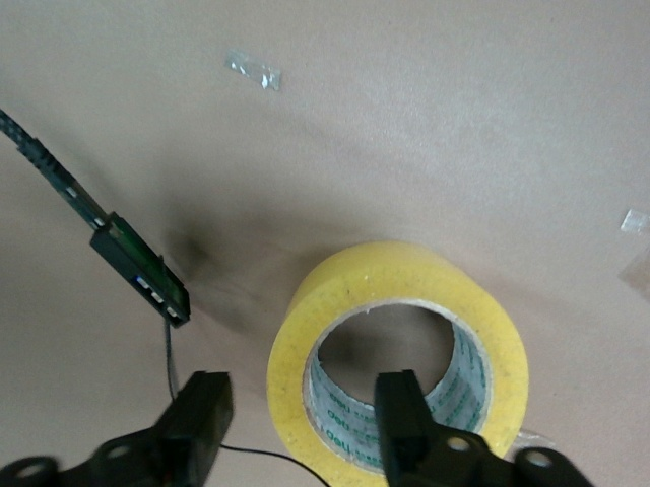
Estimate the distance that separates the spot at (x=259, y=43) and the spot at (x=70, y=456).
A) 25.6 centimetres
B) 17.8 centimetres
A
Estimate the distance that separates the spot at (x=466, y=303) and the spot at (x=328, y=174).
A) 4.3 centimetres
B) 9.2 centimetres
B
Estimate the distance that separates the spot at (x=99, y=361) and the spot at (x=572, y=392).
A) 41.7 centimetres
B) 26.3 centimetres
B
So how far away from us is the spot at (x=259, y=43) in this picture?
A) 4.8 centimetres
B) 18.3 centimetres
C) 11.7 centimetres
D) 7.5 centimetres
B
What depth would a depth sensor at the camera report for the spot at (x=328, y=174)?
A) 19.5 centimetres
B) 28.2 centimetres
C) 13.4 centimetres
A
